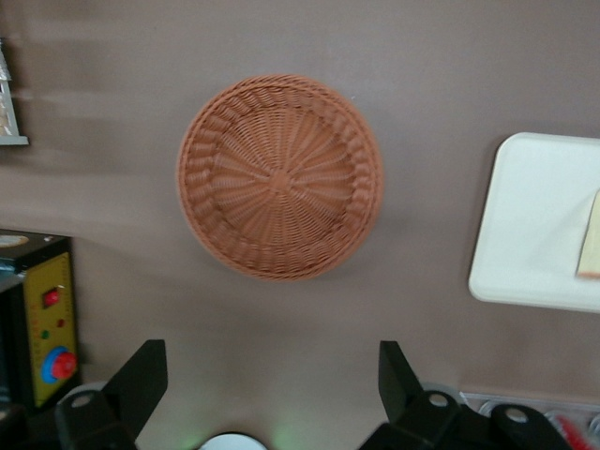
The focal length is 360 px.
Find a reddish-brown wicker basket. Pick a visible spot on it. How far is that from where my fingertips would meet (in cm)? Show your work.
Where the fingertips would meet: at (275, 346), depth ≈ 16.3 cm
Reddish-brown wicker basket: at (279, 173), depth ≈ 55.6 cm
Ahead = object depth − fingertip depth = 55.6 − 16.3 = 39.3 cm
Right of the fingertips ≈ -2.3 cm
Down from the fingertips ≈ -13.8 cm
Straight-line distance = √(ahead² + right² + down²) = √(39.3² + (-2.3)² + (-13.8)²) = 41.7 cm
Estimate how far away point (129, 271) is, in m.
0.626
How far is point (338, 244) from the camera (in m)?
0.548
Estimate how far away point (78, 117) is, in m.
0.563
